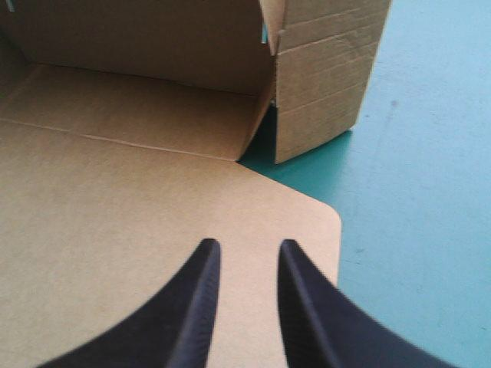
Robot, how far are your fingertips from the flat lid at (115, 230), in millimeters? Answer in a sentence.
Measured from the fingertips, the flat lid at (115, 230) is 197 mm away.
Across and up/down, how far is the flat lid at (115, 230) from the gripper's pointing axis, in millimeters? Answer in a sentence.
The alignment correction needed for the flat lid at (115, 230) in the gripper frame is 100 mm to the left and 76 mm down.
